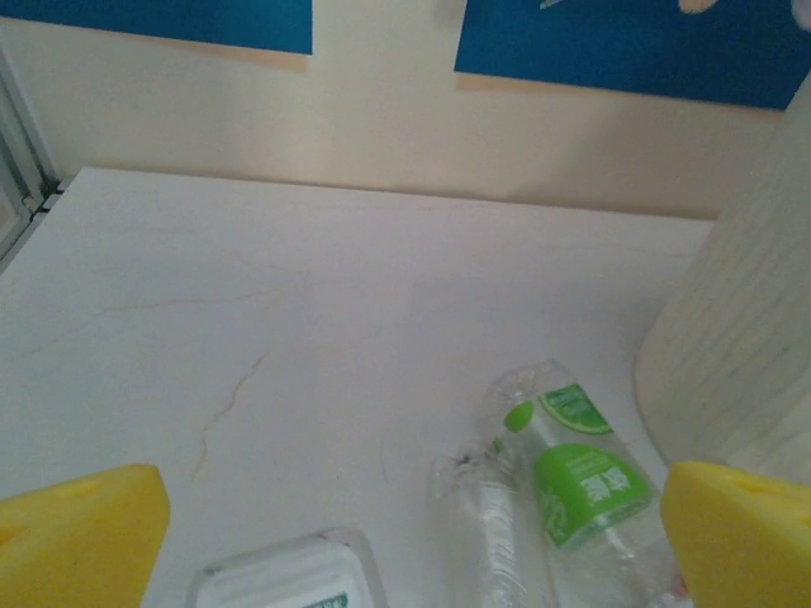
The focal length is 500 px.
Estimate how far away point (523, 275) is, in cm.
45.4
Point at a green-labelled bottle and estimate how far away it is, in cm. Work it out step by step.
Location: (577, 481)
Edge pixels: (541, 516), (637, 463)
Size in pixels = √((637 - 541)² + (516 - 463)²) = 110 px
Actual size ≈ 6.0 cm
Depth = focal length · actual size / size in pixels = 500 · 6.0 / 110 = 27.3 cm
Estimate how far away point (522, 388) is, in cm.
29.9
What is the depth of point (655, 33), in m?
0.42
